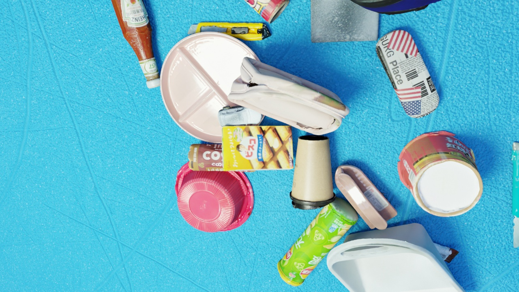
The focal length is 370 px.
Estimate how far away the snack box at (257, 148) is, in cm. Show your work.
Opposite edges: (222, 148), (293, 148)
Actual size across the view ~ 14.1 cm
Size in pixels = 293 - 222 = 71 px
Distance = focal length * actual size / size in pixels = 370 * 14.1 / 71 = 73.5 cm
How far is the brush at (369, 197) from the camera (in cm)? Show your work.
Opposite edges: (337, 167), (387, 225)
Actual size across the view ~ 15.2 cm
Size in pixels = sqrt((387 - 337)**2 + (225 - 167)**2) = 77 px
Distance = focal length * actual size / size in pixels = 370 * 15.2 / 77 = 73.0 cm
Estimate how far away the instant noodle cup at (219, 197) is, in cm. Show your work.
Opposite edges: (176, 196), (253, 196)
Actual size across the view ~ 17.3 cm
Size in pixels = 253 - 176 = 77 px
Distance = focal length * actual size / size in pixels = 370 * 17.3 / 77 = 83.1 cm
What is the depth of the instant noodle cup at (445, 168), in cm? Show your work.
Opposite edges: (399, 176), (481, 177)
Actual size across the view ~ 14.7 cm
Size in pixels = sqrt((481 - 399)**2 + (177 - 176)**2) = 82 px
Distance = focal length * actual size / size in pixels = 370 * 14.7 / 82 = 66.3 cm
